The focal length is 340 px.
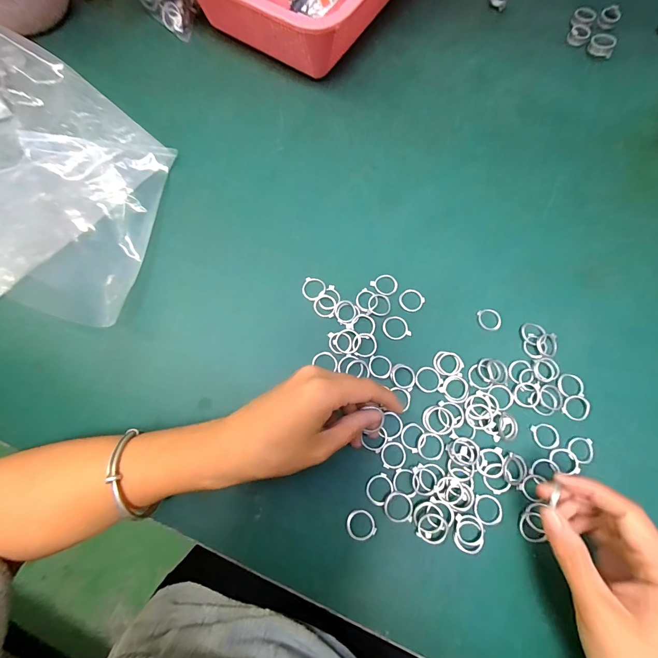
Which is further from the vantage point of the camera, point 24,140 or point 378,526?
point 24,140

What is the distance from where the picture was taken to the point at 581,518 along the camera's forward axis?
24.4 cm

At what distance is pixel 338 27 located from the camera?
33.8cm

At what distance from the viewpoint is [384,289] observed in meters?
0.32

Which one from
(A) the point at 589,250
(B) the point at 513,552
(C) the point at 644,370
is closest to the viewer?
(B) the point at 513,552

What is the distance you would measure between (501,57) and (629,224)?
24.2 cm

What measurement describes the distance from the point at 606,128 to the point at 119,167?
0.52 meters

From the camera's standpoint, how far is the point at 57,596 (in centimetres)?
82.6

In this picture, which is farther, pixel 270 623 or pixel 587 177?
pixel 587 177

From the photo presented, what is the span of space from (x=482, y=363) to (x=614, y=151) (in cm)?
29.3

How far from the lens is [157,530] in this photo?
37.59 inches

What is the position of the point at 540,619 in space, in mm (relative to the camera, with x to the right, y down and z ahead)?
(157, 216, 255)

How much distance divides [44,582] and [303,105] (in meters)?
1.16

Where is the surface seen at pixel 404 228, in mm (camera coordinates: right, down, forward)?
(75, -100, 341)

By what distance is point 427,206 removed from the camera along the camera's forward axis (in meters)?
0.35

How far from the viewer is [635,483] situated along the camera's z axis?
0.28 meters

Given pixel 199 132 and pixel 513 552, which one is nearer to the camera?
pixel 513 552

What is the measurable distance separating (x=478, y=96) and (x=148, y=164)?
366 millimetres

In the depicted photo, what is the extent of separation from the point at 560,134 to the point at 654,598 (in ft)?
1.35

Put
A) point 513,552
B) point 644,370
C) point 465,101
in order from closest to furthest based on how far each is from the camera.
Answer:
point 513,552 < point 644,370 < point 465,101

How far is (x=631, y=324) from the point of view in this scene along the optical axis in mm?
320

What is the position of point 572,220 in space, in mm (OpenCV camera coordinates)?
(248, -110, 350)

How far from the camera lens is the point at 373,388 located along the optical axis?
0.774 ft
